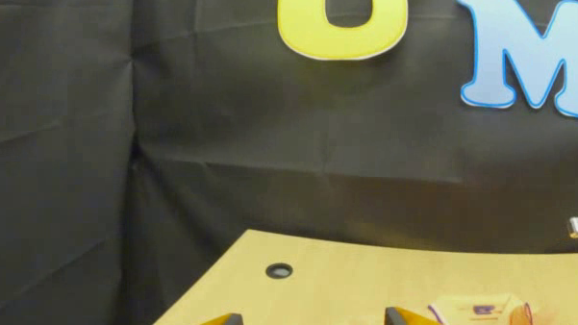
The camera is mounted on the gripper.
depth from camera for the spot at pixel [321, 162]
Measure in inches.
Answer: Approximately 29.3 in.
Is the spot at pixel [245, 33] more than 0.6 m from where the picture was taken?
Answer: Yes
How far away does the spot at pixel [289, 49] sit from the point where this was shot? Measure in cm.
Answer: It's 73.6 cm away.
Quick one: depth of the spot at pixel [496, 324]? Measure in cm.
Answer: About 38.2 cm from the camera.
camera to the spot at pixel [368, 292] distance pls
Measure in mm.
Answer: Depth: 548 mm.
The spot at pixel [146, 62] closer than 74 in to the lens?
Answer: Yes
